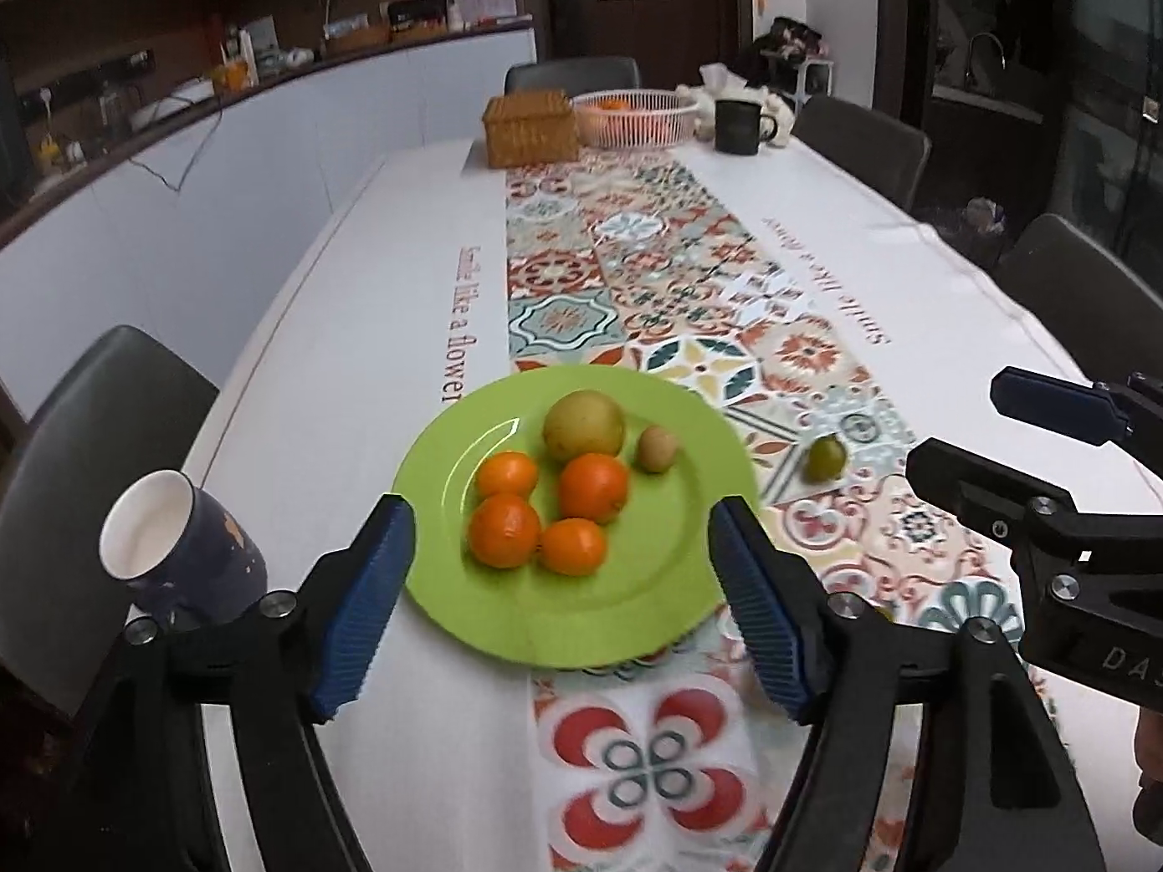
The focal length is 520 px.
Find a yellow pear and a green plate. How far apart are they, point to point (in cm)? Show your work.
Yellow pear: pixel (582, 426), depth: about 29.9 cm
Green plate: pixel (651, 596), depth: about 24.4 cm
Difference across the image: about 9.0 cm
Depth difference = 29.9 - 24.4 = 5.5 cm
Distance = sqrt(difference across the image^2 + depth difference^2) = sqrt(9.0^2 + 5.5^2) = 10.5 cm
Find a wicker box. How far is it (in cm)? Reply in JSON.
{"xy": [530, 130], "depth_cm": 80.0}
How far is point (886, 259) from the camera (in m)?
0.516
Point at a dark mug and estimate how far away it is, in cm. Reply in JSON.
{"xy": [181, 555], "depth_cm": 19.9}
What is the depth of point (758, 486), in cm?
28.0
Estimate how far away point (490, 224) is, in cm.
65.5
